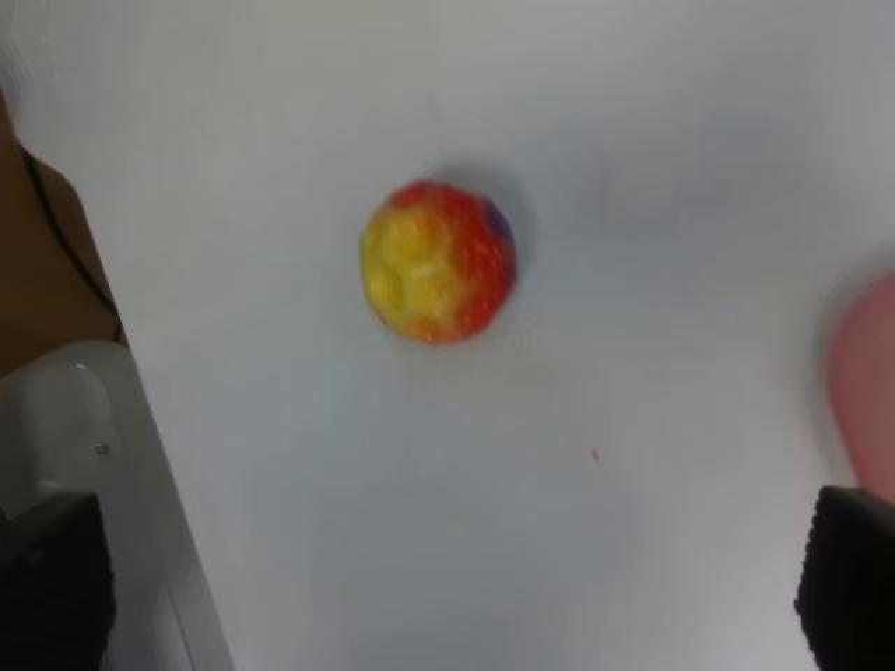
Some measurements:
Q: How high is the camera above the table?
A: It's 14.3 in up.
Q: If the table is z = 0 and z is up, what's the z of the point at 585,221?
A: It's 0.0 in up.
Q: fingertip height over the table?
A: The tips are 9.6 in up.
